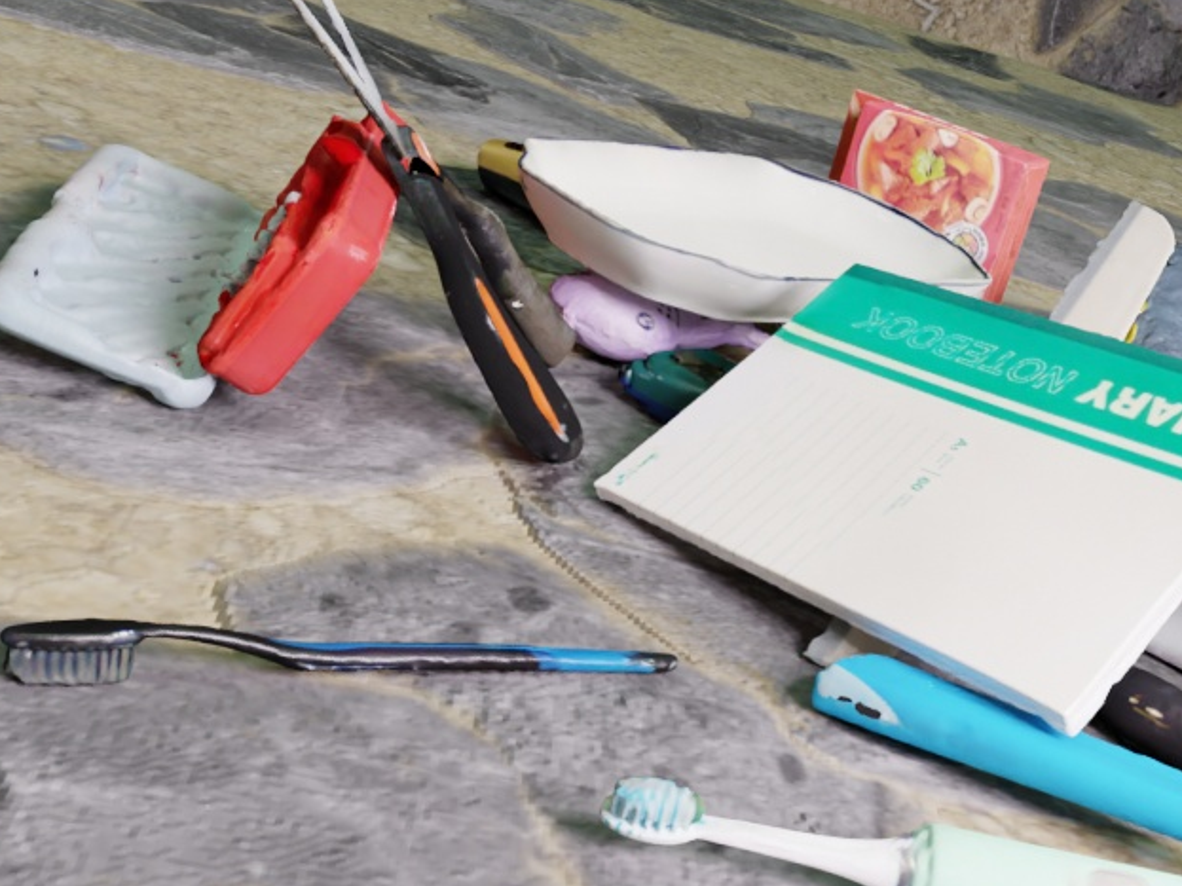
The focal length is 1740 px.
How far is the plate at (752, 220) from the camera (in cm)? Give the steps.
Edges: (539, 223), (985, 271)
Real size ≈ 21.2 cm
Size in pixels = √((985 - 539)² + (271 - 223)²) = 449 px
Depth = focal length · real size / size in pixels = 1740 · 21.2 / 449 = 82.2 cm
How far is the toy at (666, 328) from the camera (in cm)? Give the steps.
Edges: (550, 284), (754, 348)
Real size ≈ 9.7 cm
Size in pixels = √((754 - 550)² + (348 - 284)²) = 214 px
Depth = focal length · real size / size in pixels = 1740 · 9.7 / 214 = 78.9 cm
